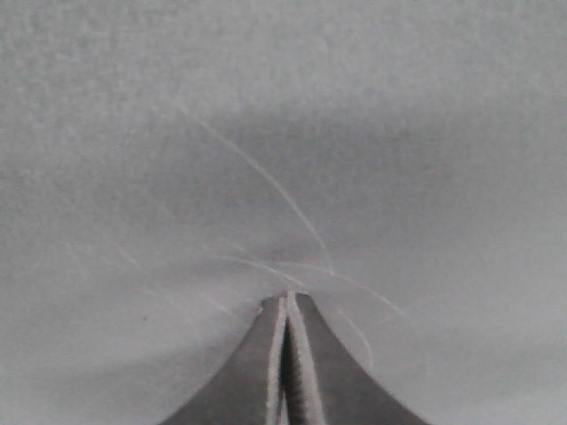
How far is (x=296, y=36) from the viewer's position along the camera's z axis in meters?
0.087

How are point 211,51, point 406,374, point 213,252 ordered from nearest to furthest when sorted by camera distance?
point 211,51, point 213,252, point 406,374

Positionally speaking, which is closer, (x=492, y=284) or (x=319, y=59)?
(x=319, y=59)

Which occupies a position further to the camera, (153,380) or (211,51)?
(153,380)

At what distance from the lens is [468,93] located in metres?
0.100

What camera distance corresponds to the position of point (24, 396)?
13.7 centimetres

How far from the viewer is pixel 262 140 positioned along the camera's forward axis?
98mm

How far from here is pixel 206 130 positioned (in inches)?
3.75

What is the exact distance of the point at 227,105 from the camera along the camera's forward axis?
3.65 inches

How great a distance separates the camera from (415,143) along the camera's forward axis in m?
0.105

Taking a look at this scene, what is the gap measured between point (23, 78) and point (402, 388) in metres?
0.157

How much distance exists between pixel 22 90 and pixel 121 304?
0.060 meters

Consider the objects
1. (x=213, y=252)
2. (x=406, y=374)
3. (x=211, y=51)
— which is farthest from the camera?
(x=406, y=374)

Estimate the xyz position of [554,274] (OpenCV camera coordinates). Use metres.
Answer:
(0.087, 0.023, 0.140)

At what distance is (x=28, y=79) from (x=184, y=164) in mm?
34

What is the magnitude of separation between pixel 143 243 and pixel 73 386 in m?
0.062

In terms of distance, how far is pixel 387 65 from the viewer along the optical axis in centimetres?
9.3

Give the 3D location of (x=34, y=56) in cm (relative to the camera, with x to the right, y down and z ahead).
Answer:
(-4.6, -2.7, 8.3)

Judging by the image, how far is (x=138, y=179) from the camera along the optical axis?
100 mm

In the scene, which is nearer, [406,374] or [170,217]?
[170,217]

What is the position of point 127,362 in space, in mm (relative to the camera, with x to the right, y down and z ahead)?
(-47, 49, 133)

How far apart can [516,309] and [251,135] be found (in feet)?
0.368

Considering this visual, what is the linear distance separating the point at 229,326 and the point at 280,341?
4.6 cm
